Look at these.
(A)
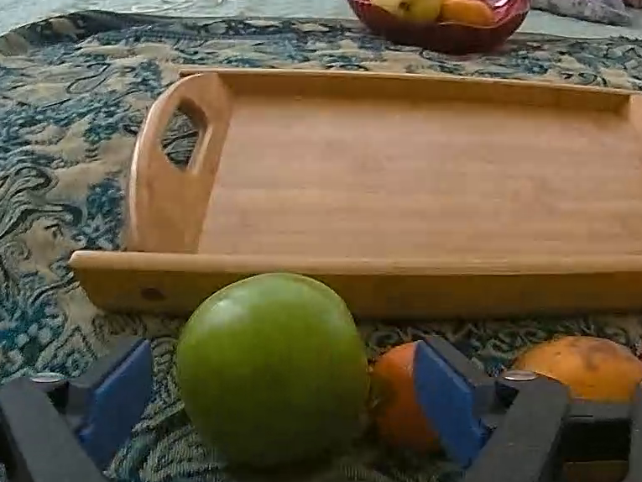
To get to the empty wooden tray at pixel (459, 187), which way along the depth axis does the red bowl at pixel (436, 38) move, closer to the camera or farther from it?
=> Closer.
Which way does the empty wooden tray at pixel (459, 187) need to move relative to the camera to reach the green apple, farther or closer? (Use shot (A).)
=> Closer.
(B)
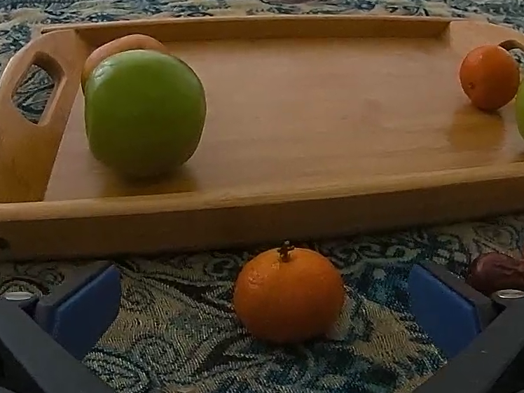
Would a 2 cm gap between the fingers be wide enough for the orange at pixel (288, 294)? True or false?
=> False.
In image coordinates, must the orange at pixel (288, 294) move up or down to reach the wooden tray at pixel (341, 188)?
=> Up.
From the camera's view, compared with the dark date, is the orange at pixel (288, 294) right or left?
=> Left.
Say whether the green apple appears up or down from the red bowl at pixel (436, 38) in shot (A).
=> Down.
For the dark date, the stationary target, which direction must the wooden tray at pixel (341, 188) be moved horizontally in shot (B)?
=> Right.
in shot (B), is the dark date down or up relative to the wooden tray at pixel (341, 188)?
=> Down.
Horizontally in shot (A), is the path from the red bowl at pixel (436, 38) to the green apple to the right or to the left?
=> Left.
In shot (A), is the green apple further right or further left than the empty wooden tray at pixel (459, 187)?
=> Left.
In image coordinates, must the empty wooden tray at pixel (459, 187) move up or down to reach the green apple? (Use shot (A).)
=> Down.
